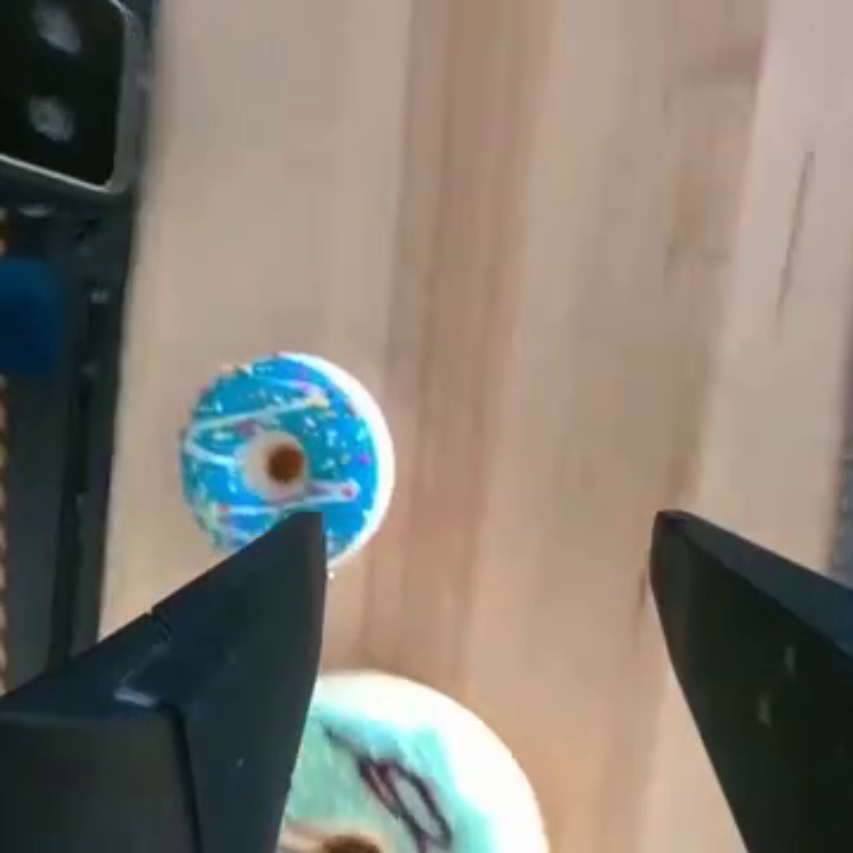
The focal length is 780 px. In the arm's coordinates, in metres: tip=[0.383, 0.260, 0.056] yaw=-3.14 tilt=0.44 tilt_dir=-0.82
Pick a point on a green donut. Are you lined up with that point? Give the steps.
Green donut: pixel (387, 764)
Spot straight below the gripper: (564, 503)
Offset right in the image ≈ -0.032 m
Offset up in the image ≈ -0.052 m
Image right, in the arm's axes = (cos(yaw), sin(yaw)) = (cos(-3.14), sin(-3.14)) = (-1.000, -0.002)
Image up, in the arm's axes = (-sin(yaw), cos(yaw)) = (0.002, -1.000)
Move = offset right × image right + offset up × image up = -0.032 × (-1.000, -0.002) + (-0.052) × (0.002, -1.000) = (0.032, 0.052) m
Target = tip + move = (0.383, 0.260) + (0.032, 0.052) = (0.415, 0.312) m
Distance to move = √(0.032² + 0.052²) = 0.061 m
Lined up (within 0.02 m)? 0.061 ≥ 0.02, so no
